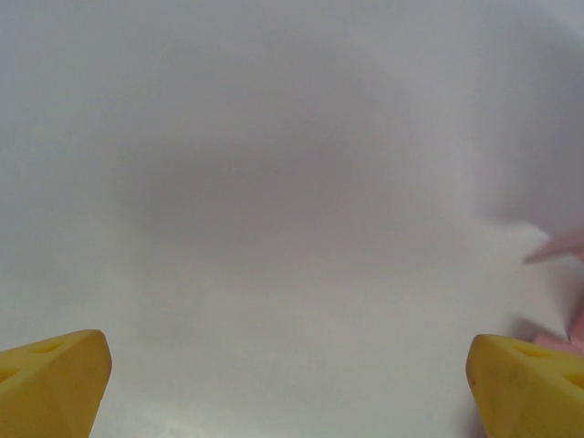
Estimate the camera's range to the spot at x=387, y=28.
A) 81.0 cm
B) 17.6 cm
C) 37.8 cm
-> B) 17.6 cm
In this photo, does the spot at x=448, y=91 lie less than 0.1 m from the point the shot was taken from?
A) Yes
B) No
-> B) No
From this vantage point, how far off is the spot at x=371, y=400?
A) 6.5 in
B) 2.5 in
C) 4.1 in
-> A) 6.5 in
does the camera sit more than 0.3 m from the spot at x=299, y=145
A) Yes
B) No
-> B) No
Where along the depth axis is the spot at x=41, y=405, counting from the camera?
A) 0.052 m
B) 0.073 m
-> B) 0.073 m
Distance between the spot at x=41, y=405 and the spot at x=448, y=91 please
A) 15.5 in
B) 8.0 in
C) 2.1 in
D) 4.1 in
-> B) 8.0 in
